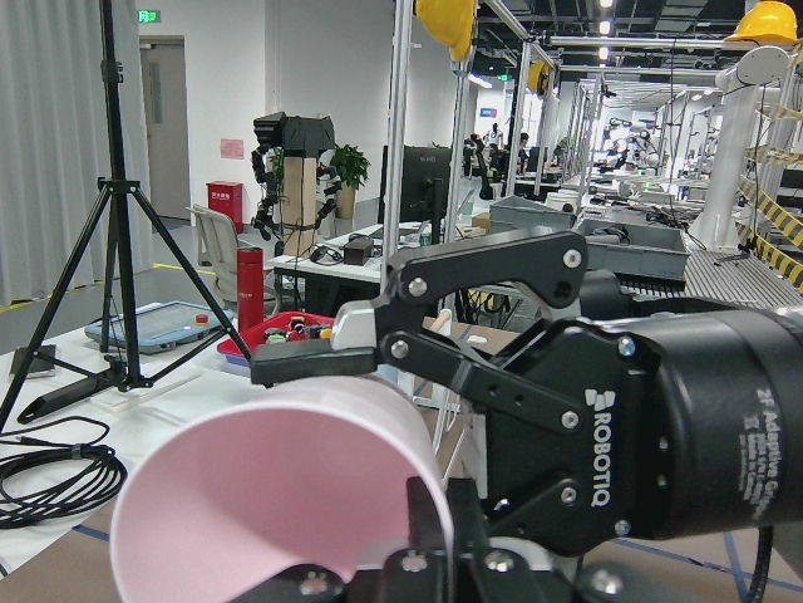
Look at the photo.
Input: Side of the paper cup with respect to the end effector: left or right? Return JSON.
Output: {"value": "left"}
